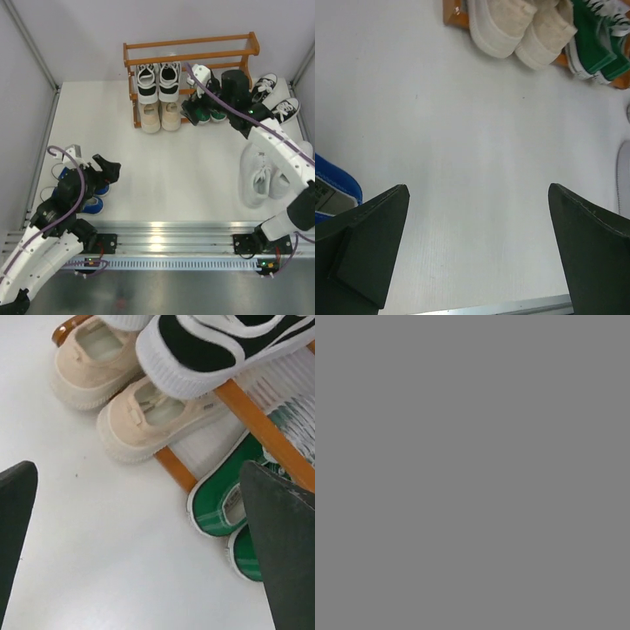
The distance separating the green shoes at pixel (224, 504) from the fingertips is 9.0 in.
